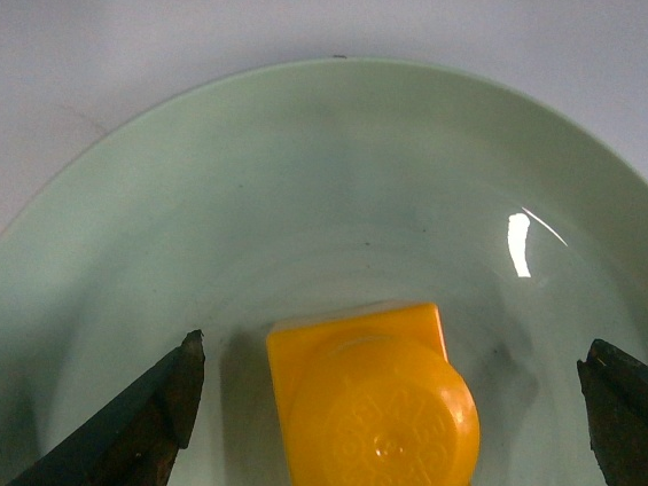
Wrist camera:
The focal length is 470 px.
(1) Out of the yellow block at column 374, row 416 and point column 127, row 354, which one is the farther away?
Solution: point column 127, row 354
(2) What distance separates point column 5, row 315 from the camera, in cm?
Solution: 10.4 cm
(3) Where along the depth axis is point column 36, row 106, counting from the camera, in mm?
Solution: 122 mm
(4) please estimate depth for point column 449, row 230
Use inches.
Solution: 4.5 in
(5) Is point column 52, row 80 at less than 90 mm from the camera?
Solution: nope
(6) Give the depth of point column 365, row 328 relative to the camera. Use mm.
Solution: 94 mm
